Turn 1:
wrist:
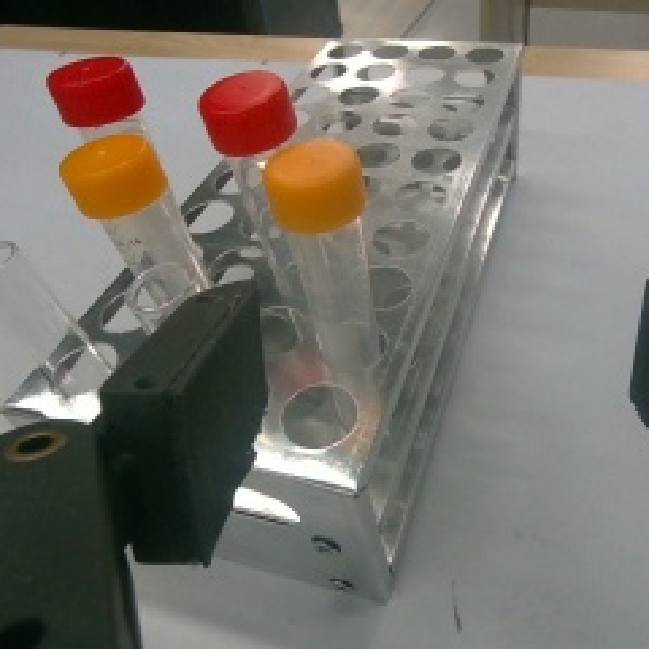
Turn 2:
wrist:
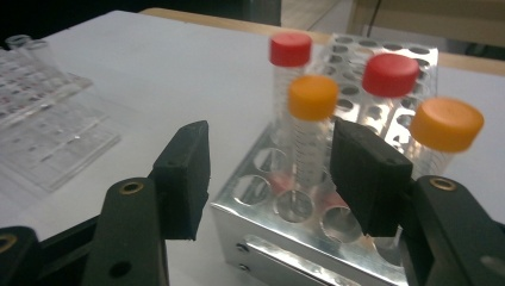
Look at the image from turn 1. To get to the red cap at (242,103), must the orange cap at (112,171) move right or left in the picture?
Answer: Right.
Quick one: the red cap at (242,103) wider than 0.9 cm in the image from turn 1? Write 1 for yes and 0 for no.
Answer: 1
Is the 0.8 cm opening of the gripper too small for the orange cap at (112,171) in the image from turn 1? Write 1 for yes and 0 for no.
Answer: 1
